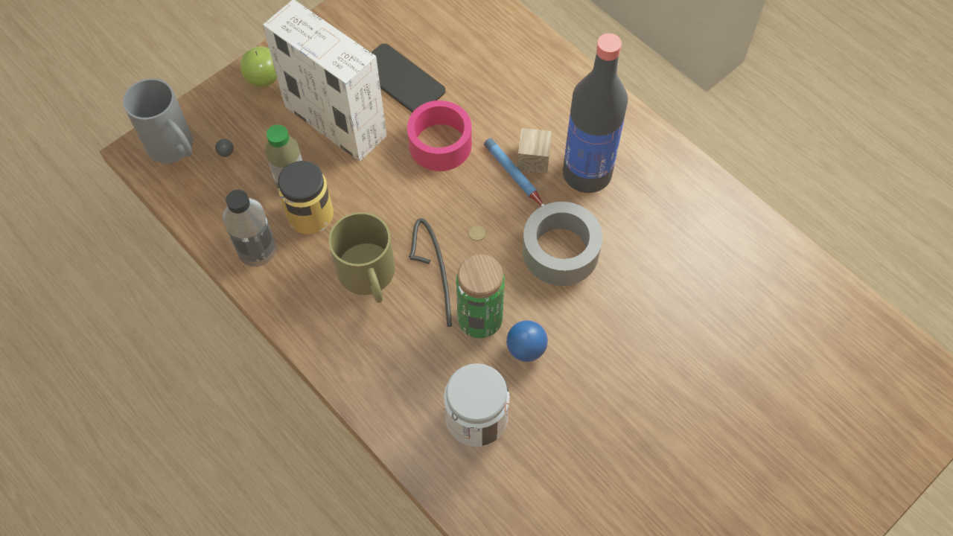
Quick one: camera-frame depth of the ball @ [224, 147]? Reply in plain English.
It's about 5.2 feet away.

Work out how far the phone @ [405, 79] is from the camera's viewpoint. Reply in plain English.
Around 5.4 feet.

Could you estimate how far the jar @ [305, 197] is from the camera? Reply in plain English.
Maybe 4.8 feet.

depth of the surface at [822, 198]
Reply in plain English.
I'd say 8.2 feet.

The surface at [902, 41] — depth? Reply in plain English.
9.0 feet.

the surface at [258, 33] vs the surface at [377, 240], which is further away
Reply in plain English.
I think the surface at [258, 33].

